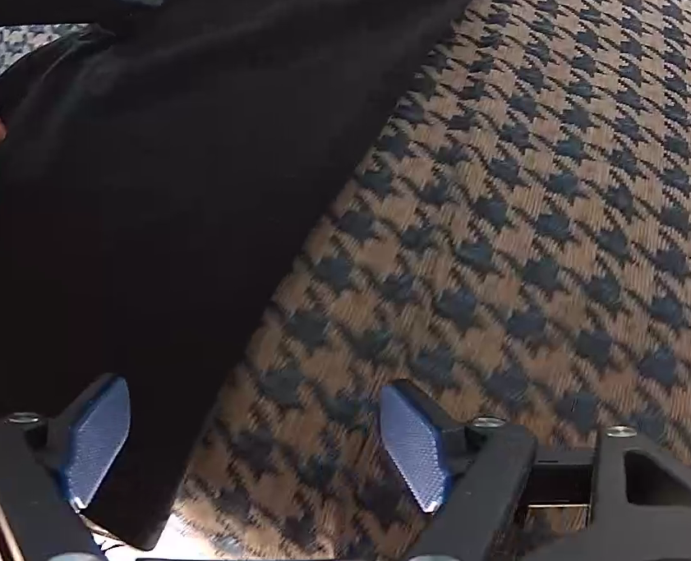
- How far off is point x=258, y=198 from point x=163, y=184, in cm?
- Roughly 4.0 cm.
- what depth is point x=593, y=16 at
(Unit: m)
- Roughly 0.289 m from the viewpoint.
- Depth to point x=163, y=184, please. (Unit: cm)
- Its depth is about 23.4 cm.
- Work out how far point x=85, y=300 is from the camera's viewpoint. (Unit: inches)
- Depth: 8.4 in.
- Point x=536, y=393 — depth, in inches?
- Depth: 7.3 in.
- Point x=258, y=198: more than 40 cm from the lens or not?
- no
